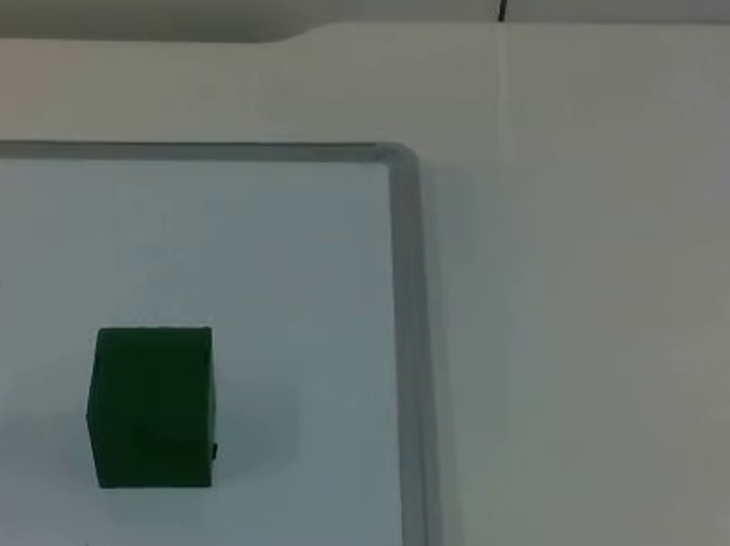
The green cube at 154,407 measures 5.1 cm across.
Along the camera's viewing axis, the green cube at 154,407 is 43.8 cm out.
